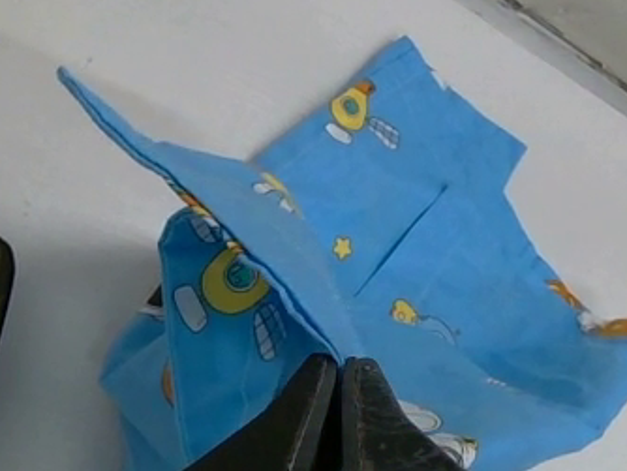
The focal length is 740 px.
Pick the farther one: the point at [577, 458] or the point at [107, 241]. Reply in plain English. The point at [577, 458] is further away.
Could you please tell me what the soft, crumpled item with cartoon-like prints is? It is a piece of cloth.
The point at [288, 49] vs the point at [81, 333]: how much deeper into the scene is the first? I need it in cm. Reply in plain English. 9 centimeters behind.
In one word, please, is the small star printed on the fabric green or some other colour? Yellow
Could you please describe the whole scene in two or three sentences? A crumpled piece of patterned fabric lies on a pale, flat surface. Dark gripper fingers reach in from the bottom edge and meet a raised fold of the material. Part of a dark object is also visible at the left edge.
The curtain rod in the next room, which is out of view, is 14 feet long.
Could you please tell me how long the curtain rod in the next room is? The curtain rod is 14 feet long.
